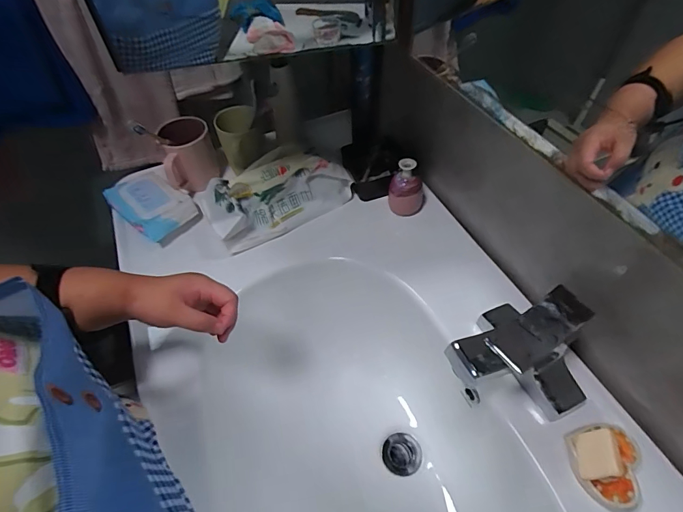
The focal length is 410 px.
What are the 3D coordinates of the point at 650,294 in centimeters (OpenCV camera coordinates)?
(32.0, 4.0, 42.6)

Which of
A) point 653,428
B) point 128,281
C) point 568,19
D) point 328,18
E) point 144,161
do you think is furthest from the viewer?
point 568,19

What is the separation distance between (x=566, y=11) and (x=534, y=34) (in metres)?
0.109

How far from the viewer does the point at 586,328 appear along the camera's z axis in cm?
49.6

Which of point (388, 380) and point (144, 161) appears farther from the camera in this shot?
point (144, 161)

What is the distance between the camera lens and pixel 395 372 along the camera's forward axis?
0.661m

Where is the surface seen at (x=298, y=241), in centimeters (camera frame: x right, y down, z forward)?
(-6.9, -2.4, 66.2)

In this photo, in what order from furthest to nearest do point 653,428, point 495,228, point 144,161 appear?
point 144,161 > point 495,228 > point 653,428

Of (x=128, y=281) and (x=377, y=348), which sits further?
(x=377, y=348)

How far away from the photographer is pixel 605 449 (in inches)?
16.57

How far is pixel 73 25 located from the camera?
589 millimetres

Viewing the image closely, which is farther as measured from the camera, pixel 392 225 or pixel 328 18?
pixel 328 18

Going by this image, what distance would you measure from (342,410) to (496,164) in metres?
0.442

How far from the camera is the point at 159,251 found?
666mm

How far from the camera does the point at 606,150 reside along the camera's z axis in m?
0.560

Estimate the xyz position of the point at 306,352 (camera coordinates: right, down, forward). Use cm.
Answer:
(-5.5, 15.3, 65.0)

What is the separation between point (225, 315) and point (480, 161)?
43.6cm

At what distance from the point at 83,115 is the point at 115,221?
0.181 meters

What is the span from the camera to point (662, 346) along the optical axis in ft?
1.402

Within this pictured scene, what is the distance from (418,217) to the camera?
2.200ft

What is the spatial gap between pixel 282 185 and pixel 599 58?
1.764 m

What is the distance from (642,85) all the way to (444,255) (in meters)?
0.370

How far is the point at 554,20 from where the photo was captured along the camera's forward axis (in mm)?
1395
